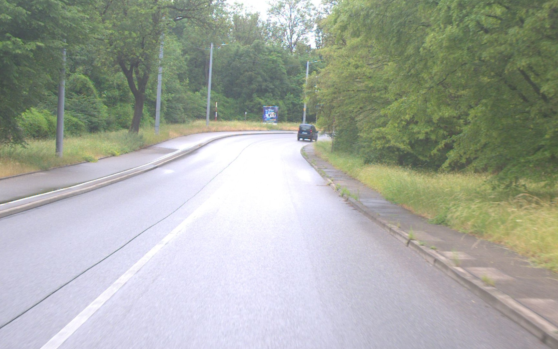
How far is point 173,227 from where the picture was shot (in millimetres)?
20679

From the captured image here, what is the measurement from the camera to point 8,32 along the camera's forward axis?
127ft

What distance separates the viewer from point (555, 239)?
14.9 meters

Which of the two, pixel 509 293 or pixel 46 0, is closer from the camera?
pixel 509 293

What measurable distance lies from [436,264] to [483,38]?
956 cm

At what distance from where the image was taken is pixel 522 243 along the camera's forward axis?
56.2ft

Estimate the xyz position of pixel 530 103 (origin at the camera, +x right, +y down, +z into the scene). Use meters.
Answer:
(6.21, -1.74, 27.50)

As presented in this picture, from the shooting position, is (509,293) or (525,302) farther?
(509,293)

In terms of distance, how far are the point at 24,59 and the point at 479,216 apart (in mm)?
23804

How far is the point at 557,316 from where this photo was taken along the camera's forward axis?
1000 centimetres

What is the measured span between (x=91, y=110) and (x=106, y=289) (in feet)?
226

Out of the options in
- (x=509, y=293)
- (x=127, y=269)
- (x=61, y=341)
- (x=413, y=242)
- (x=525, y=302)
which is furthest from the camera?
(x=413, y=242)

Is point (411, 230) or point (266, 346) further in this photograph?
point (411, 230)

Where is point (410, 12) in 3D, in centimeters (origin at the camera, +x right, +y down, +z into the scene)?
(327, -398, 2763)

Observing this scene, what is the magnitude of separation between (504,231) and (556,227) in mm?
3096

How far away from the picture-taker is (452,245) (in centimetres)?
1716

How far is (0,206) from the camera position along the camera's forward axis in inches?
917

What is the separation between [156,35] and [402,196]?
36.2m

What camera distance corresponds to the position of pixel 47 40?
1532 inches

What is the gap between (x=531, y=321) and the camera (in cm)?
980

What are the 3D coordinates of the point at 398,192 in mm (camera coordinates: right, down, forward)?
(3643, 537, 34086)

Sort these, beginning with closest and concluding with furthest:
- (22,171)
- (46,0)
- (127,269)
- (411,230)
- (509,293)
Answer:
1. (509,293)
2. (127,269)
3. (411,230)
4. (22,171)
5. (46,0)

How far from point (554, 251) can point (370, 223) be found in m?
9.09
